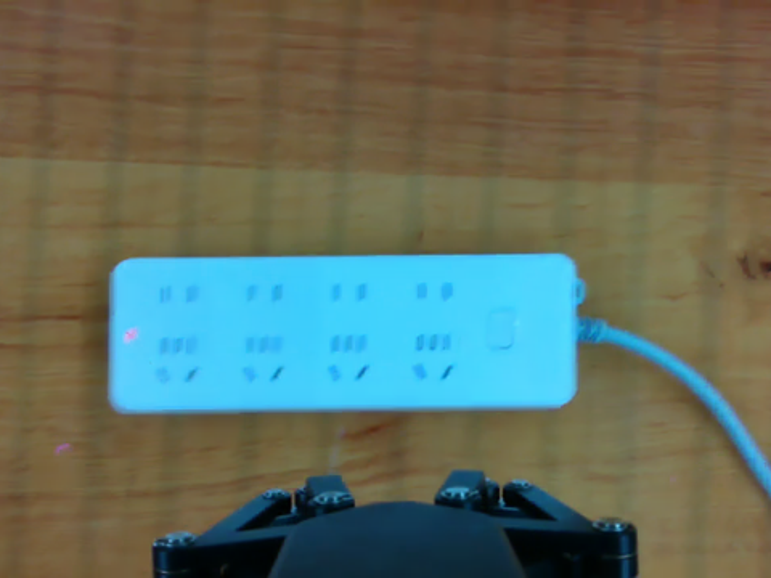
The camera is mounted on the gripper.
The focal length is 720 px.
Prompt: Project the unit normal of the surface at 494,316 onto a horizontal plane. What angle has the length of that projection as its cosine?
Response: 87 deg

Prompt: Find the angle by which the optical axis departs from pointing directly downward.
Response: 3 deg

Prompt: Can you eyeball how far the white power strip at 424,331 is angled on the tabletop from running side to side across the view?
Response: 1 deg

